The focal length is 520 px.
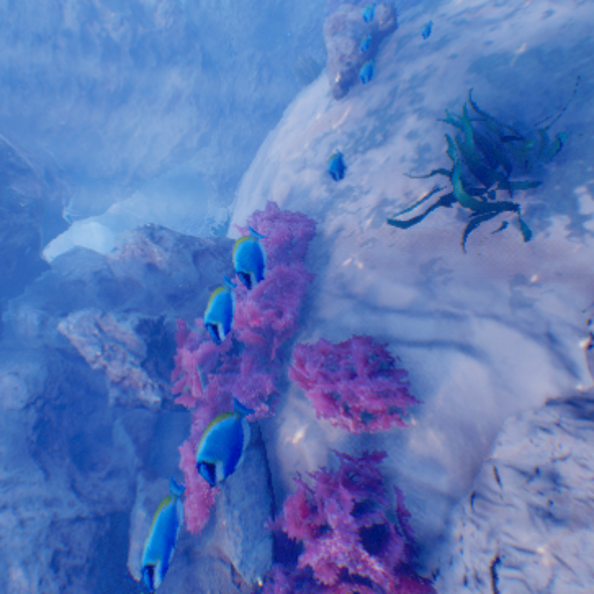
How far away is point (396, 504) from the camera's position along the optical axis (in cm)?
554

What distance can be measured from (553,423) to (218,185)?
12867 mm

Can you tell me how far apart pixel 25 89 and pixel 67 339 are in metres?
7.21

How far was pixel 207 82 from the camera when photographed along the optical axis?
14.6 meters

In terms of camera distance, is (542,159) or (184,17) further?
(184,17)

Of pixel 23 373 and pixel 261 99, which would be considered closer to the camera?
pixel 23 373

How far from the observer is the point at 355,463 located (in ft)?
19.2

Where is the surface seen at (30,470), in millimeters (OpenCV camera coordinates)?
(-4034, 2540, 7904)

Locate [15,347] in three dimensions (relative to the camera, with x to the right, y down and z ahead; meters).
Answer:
(-5.69, 0.97, 10.21)

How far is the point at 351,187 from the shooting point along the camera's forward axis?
8.08m

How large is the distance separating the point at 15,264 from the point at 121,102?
6212mm

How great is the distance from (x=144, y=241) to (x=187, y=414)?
335 cm

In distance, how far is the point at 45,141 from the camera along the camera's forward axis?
13270mm

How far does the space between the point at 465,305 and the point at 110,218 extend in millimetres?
21322

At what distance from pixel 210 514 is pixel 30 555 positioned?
2368 mm

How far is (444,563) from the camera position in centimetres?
539

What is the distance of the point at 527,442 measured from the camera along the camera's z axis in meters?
5.27

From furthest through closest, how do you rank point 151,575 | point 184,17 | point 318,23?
point 318,23
point 184,17
point 151,575

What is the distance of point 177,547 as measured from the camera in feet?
23.0

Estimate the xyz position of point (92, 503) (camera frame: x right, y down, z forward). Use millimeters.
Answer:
(-2983, 2891, 7749)

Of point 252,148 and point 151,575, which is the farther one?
point 252,148

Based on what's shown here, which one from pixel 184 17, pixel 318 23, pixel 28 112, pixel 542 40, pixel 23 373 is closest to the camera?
pixel 542 40

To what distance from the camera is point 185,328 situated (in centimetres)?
823
